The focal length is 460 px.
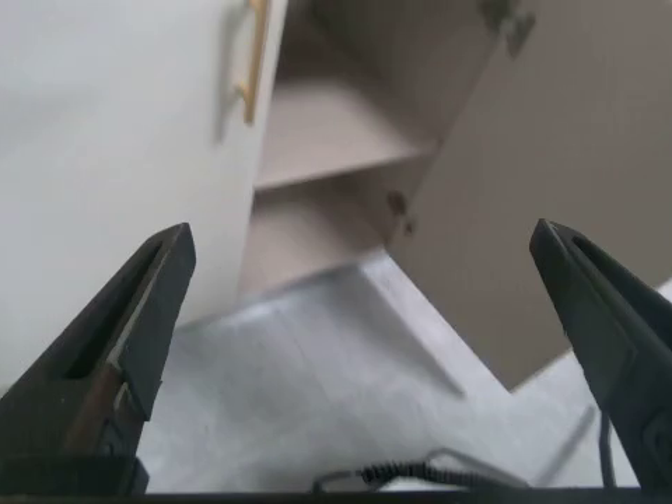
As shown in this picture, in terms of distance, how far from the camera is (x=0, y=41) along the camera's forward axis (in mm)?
326

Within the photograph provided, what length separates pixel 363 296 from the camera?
42.26 inches

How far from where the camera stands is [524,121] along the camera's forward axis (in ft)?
2.237

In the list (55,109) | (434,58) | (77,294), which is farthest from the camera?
(434,58)

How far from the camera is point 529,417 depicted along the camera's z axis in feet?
3.289

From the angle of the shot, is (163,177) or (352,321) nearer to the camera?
(163,177)

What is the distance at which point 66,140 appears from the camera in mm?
409

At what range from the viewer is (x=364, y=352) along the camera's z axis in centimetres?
98.4

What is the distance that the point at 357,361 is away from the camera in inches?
38.04

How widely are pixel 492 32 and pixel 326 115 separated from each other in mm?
287

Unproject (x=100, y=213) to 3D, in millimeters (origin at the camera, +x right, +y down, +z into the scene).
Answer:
(-257, -42, 494)

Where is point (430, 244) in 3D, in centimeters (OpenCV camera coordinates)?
(18.8, -1.6, 91.6)

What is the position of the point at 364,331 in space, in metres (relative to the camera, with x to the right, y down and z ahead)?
(0.063, 0.175, 1.015)

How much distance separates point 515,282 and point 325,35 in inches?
24.43

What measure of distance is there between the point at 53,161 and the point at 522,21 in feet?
1.993

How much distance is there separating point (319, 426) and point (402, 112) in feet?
2.009

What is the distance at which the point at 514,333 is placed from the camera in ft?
2.769

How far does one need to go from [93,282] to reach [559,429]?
3.229ft

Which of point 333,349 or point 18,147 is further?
point 333,349

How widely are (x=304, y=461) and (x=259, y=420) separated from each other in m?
0.109

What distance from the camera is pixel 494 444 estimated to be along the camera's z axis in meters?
0.937

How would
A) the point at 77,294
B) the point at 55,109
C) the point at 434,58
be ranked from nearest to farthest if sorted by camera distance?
the point at 55,109 → the point at 77,294 → the point at 434,58

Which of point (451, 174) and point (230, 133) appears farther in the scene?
point (451, 174)
